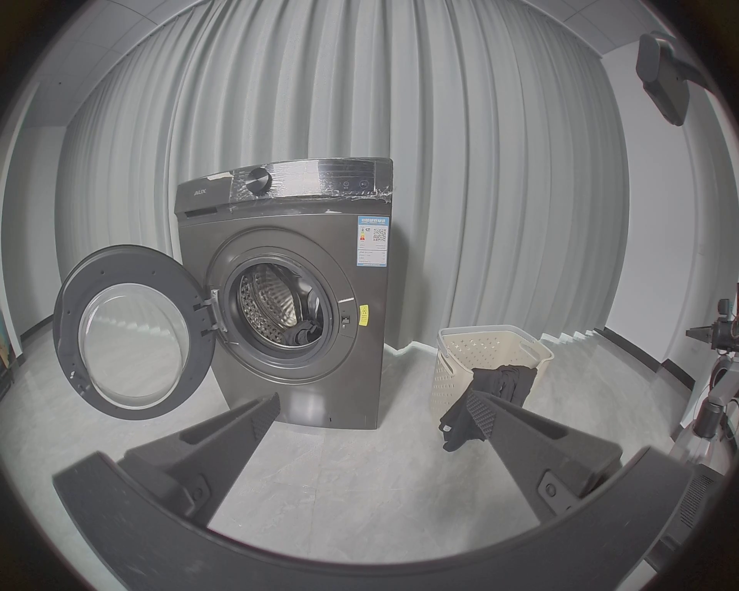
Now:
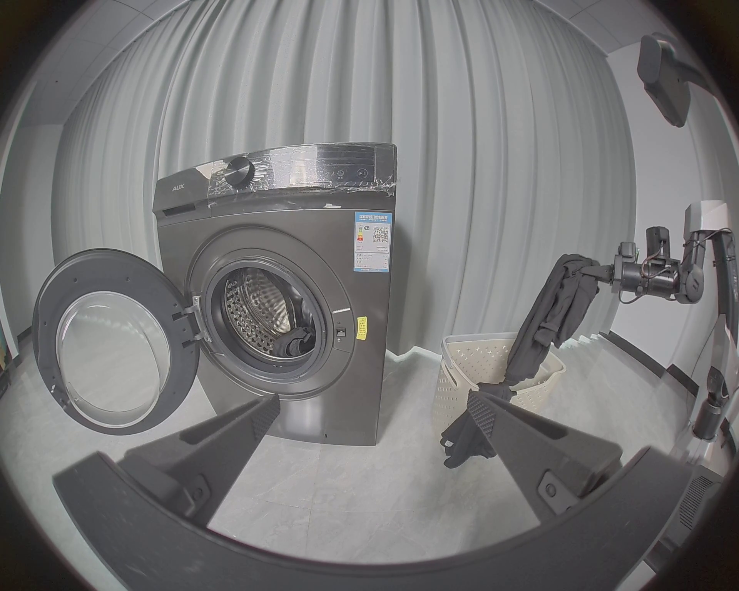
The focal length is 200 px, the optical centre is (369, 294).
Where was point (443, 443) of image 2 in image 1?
[442, 428]
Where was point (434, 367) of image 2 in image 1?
[431, 359]
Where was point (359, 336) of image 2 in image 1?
[361, 322]
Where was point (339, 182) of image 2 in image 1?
[345, 191]
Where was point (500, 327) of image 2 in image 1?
[494, 320]
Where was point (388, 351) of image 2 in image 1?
[387, 345]
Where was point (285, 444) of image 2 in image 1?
[291, 429]
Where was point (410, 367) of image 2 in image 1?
[408, 360]
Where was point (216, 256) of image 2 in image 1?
[235, 253]
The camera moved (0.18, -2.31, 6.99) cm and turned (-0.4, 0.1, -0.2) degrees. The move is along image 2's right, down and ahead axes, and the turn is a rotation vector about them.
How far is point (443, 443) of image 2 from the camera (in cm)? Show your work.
Match in image 1: (442, 428)
Lens distortion: too large to triangulate
Depth by eye ~ 49.0 cm
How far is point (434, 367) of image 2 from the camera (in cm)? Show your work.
Match in image 1: (431, 359)
Lens distortion: small
Corrected for the turn = (431, 359) rotated by (0.4, -0.1, 0.2) degrees = (430, 358)
Disparity in y = 358 - 367 = -9 px, too small to triangulate
Depth by eye ~ 100.9 cm
